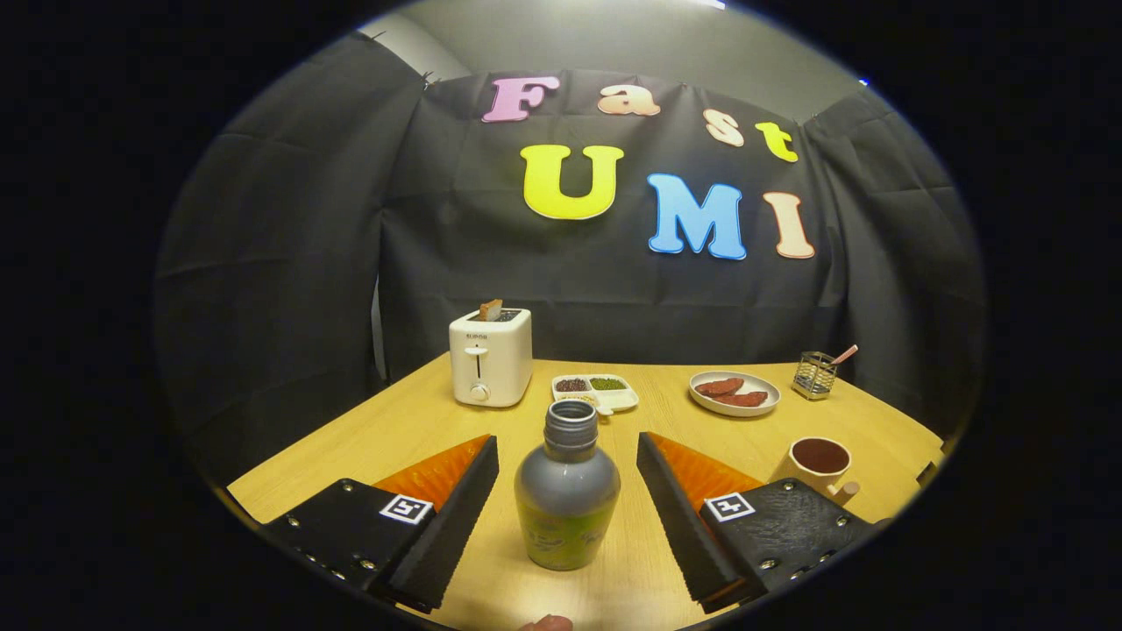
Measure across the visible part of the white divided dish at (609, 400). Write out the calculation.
Physical size: about 15.5 cm
Edges: (553, 396), (636, 393)
Apparent size = sqrt((636 - 553)^2 + (396 - 393)^2) = 83 px
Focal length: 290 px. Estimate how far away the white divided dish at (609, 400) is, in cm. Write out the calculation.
Distance from the camera = focal length * physical size / apparent size = 290 * 15.5 / 83 = 54.2 cm
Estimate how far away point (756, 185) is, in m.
0.726
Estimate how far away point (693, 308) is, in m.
0.784
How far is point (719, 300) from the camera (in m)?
0.781
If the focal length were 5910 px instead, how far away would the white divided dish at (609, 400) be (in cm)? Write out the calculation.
Distance from the camera = focal length * physical size / apparent size = 5910 * 15.5 / 83 = 1103.7 cm
